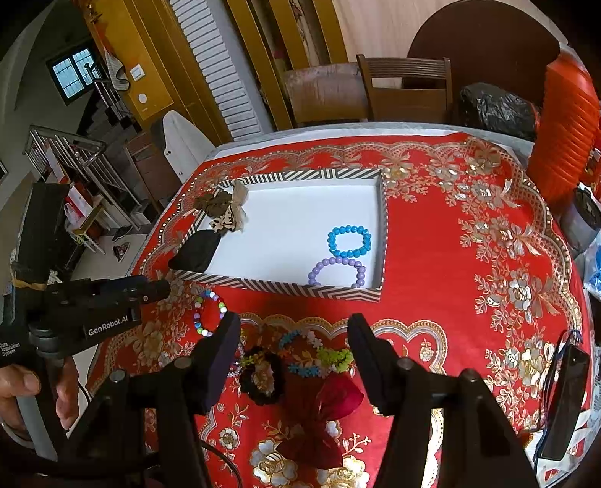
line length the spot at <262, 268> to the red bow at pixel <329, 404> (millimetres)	214
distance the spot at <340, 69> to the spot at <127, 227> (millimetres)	2603
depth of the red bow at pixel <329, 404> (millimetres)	190
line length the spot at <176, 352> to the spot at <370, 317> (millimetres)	278
